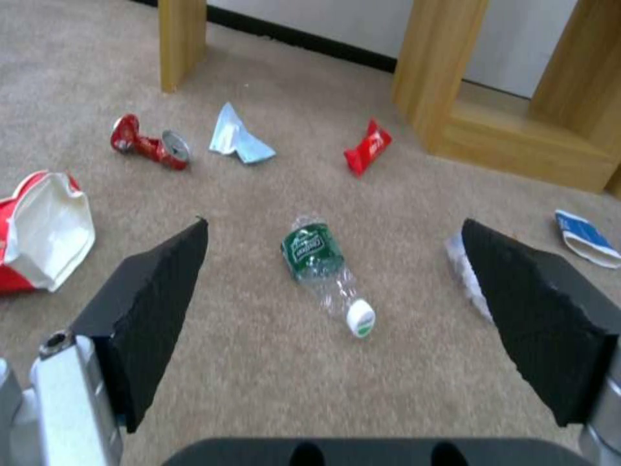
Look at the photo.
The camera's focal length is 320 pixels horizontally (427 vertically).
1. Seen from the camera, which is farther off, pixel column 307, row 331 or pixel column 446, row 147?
Pixel column 446, row 147.
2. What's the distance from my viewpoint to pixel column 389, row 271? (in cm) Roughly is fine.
About 48 cm.
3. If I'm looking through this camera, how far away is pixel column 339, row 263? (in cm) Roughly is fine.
About 42 cm.
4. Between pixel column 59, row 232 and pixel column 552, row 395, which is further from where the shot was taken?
Pixel column 59, row 232.
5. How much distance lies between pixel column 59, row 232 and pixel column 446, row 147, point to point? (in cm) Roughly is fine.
About 82 cm.
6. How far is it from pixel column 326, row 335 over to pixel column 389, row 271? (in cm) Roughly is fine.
About 15 cm.
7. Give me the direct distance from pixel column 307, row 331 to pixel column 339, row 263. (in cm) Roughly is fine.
About 9 cm.
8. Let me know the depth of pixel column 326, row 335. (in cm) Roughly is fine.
About 37 cm.
